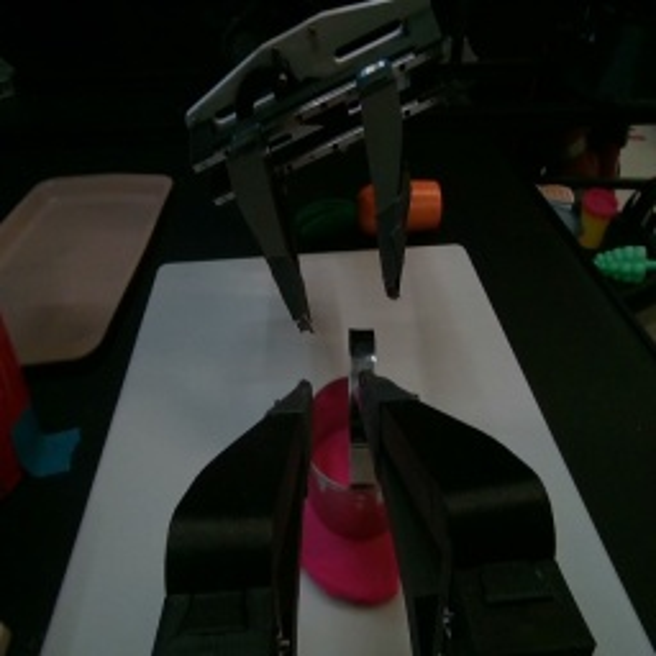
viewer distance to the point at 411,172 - 16.4 inches
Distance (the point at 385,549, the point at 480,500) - 4.6 inches
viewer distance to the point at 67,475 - 8.2 inches
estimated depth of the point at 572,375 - 9.7 inches
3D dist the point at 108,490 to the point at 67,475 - 1.0 inches
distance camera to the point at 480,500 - 2.9 inches
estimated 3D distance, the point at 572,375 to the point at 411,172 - 9.2 inches
